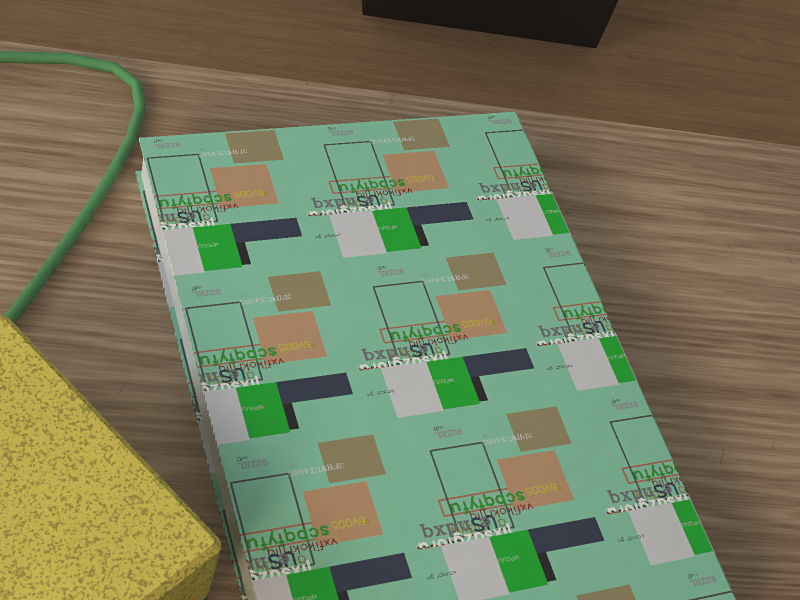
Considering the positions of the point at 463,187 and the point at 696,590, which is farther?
the point at 463,187

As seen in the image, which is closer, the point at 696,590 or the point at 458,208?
the point at 696,590

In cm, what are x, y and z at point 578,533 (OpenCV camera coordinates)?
(5.0, 6.6, 38.9)

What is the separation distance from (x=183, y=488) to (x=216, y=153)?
0.114 m

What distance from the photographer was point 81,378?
40.2cm

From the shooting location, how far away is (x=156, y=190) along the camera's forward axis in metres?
0.428

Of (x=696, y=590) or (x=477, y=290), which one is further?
(x=477, y=290)

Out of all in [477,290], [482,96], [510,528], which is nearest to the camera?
[510,528]

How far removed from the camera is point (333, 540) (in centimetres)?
37.0

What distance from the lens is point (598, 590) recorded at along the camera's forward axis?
0.380 metres

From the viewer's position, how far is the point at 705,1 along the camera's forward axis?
6.469ft

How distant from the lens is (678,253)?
48.6 cm

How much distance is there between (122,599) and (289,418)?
0.081 m

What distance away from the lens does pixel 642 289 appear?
47.2cm

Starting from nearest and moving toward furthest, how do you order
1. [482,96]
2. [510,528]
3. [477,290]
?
[510,528] → [477,290] → [482,96]

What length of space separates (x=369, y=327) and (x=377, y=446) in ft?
0.135

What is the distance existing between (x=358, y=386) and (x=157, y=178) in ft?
0.309

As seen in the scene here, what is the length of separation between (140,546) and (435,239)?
0.152 m

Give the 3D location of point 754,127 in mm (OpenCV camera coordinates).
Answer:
(472, -230, 1834)

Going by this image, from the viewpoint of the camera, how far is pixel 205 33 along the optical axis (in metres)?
1.707

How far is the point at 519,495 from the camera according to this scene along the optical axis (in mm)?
392

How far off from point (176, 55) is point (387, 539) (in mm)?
1375

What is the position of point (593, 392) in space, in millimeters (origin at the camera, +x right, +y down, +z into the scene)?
(59, 28, 419)
